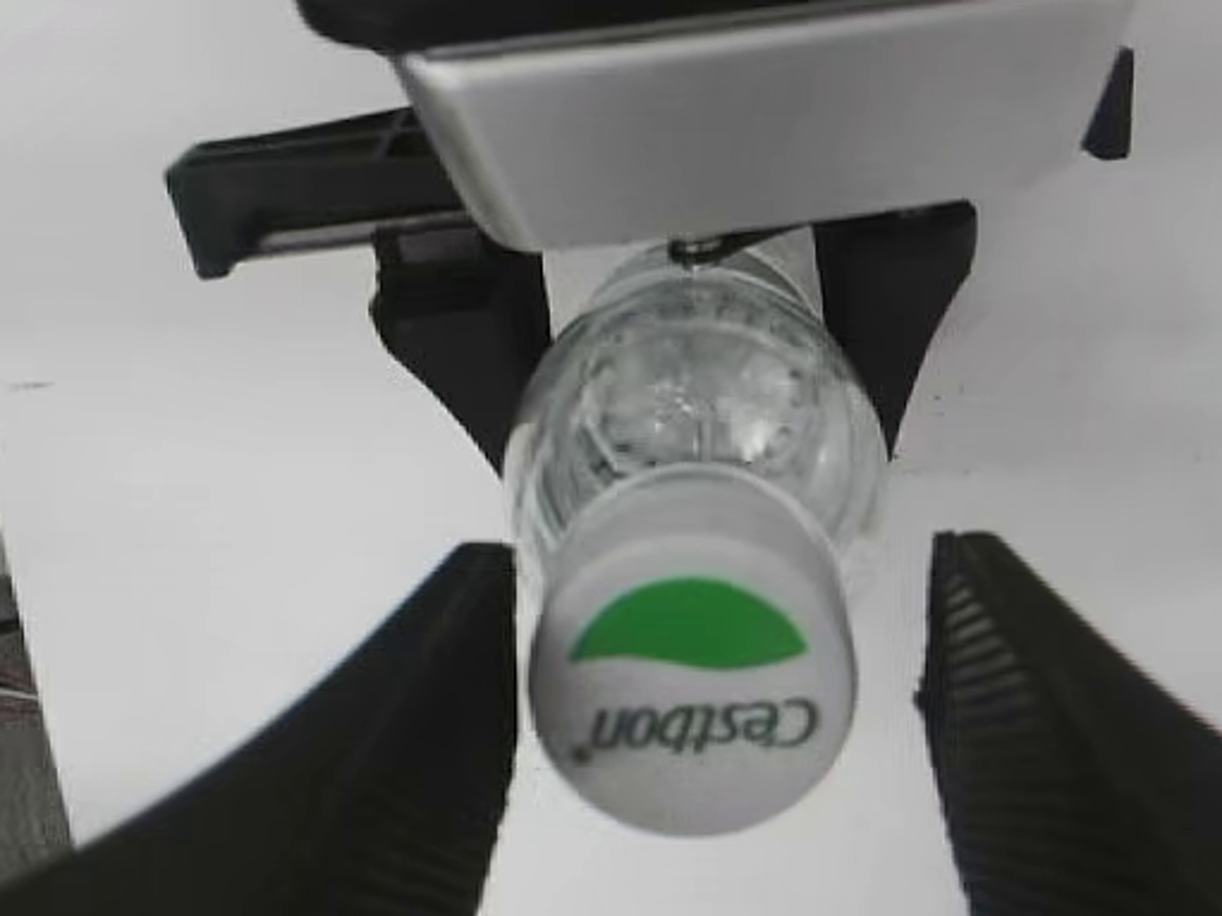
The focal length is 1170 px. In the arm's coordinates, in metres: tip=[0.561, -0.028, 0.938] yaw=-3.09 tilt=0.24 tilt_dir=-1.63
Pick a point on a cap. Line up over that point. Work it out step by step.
Cap: at (687, 675)
Where the gripper would land: (726, 625)
Error right in the picture ~ -0.005 m
Error up in the picture ~ 0.001 m
Picture right, in the arm's axes = (cos(yaw), sin(yaw)) = (cos(-3.09), sin(-3.09)) = (-0.999, -0.052)
Picture up, in the arm's axes = (-sin(yaw), cos(yaw)) = (0.052, -0.999)
Move = error right * picture right + error up * picture up = -0.005 * (-0.999, -0.052) + 0.001 * (0.052, -0.999) = (0.005, -0.001) m
Goal = tip + move = (0.561, -0.028) + (0.005, -0.001) = (0.566, -0.029) m
Distance to move = sqrt(0.005**2 + (-0.001)**2) = 0.005 m
Lined up already (within 0.02 m)? 0.005 < 0.02, so yes
